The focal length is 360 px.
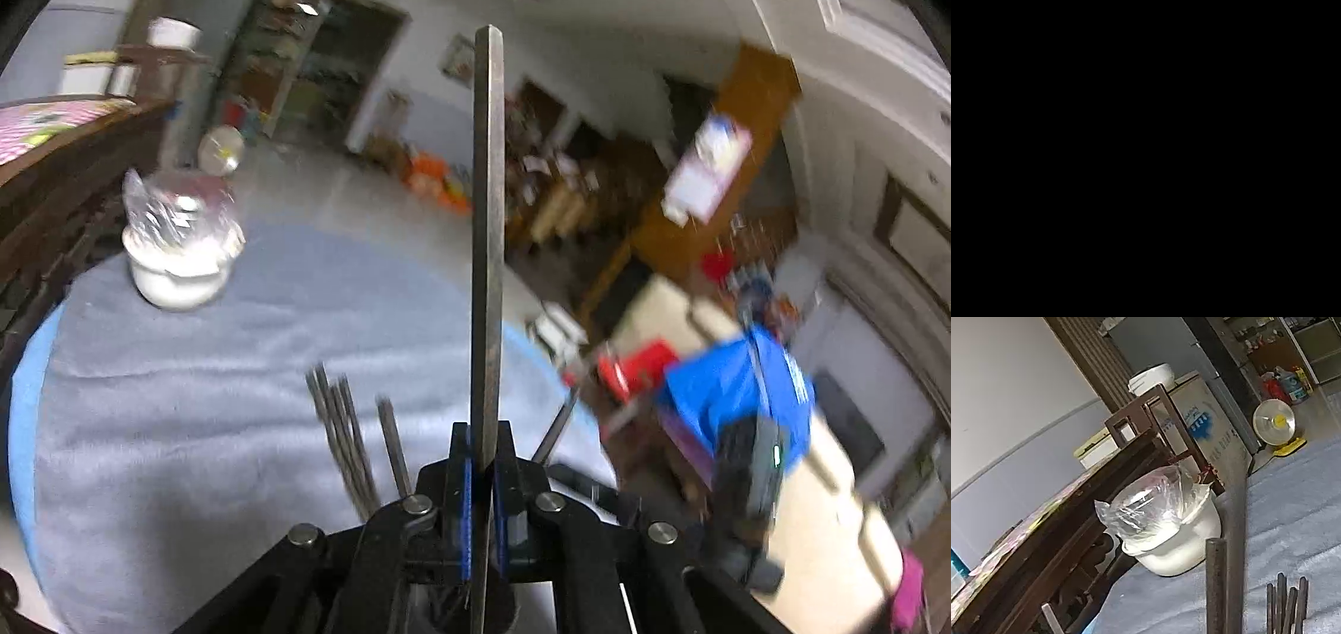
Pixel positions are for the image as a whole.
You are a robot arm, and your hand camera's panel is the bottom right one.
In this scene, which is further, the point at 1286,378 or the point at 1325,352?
the point at 1325,352

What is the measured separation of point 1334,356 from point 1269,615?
16.707 ft

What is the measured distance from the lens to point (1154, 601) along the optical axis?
1.838 ft

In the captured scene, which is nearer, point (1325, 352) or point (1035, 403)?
point (1035, 403)

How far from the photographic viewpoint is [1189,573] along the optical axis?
1.868 ft

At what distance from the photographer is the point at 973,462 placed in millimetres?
1751

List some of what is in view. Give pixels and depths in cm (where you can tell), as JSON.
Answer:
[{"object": "dark metal stick", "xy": [1235, 565]}, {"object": "carved dark wood cabinet", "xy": [1035, 624], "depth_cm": 60.6}]

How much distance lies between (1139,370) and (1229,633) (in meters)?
3.215

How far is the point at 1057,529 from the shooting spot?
0.728 m

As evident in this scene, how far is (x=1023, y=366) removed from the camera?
2290mm

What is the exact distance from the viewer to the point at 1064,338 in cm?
271.9

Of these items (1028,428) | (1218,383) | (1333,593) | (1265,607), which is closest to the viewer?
(1333,593)

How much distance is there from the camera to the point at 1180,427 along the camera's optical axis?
174.5 centimetres

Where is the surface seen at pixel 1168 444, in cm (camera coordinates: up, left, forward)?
(15.3, -11.1, 179.6)

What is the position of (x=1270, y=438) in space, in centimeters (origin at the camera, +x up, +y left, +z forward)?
(31.0, -93.7, 263.7)

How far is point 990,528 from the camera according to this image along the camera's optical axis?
166.6 cm

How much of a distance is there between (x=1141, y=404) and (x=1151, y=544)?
53.00 inches

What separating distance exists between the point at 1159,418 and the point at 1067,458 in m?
0.751
